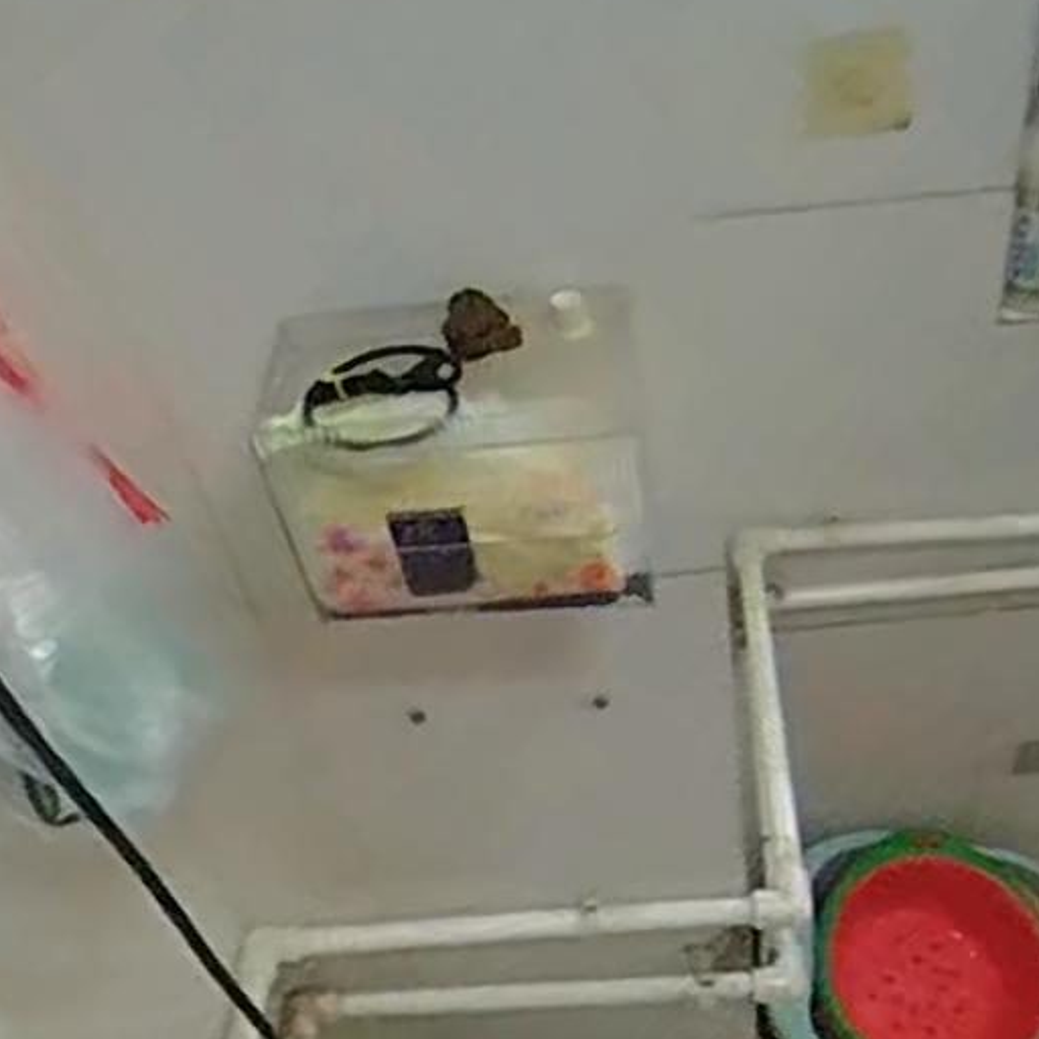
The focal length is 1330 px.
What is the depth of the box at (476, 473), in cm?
61.6
